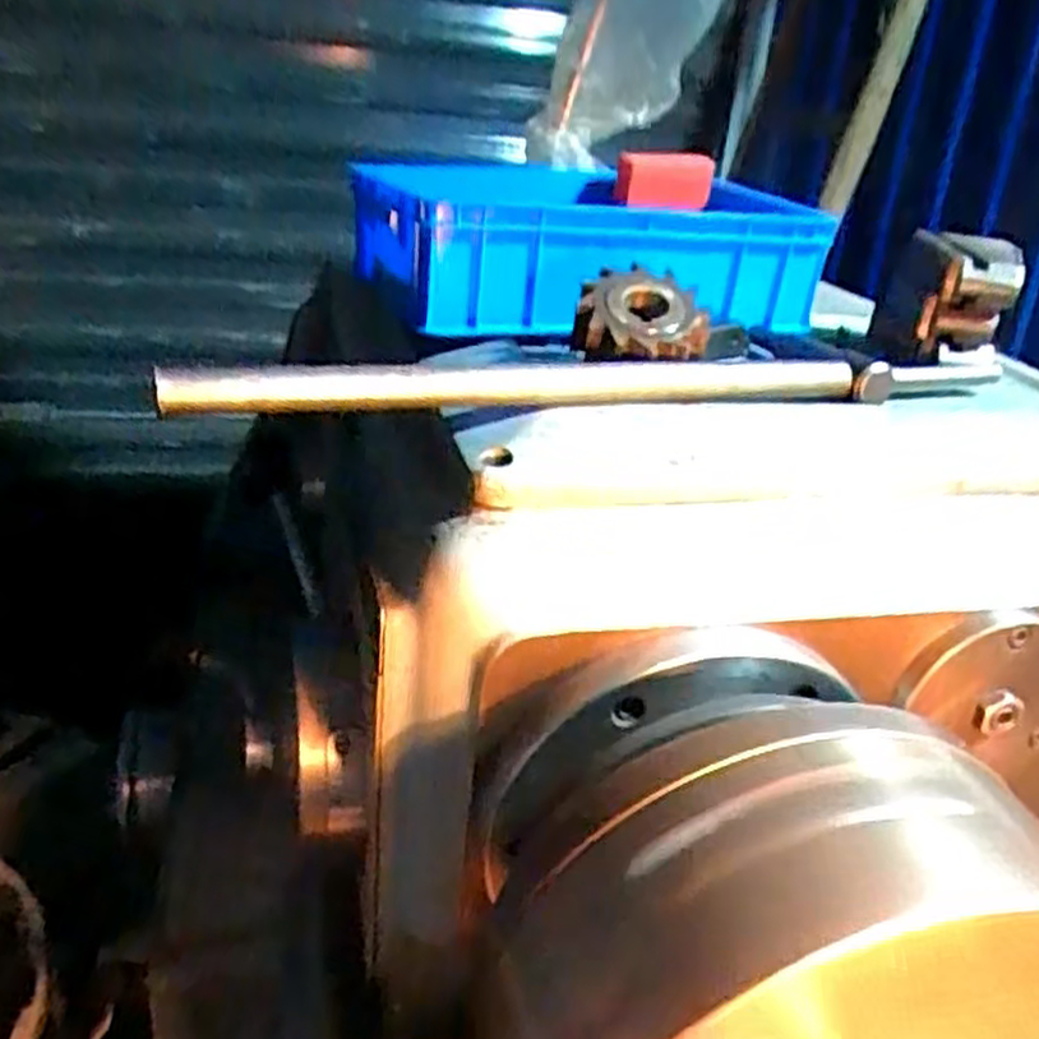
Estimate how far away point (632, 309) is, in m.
0.51
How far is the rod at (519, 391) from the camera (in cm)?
46.5
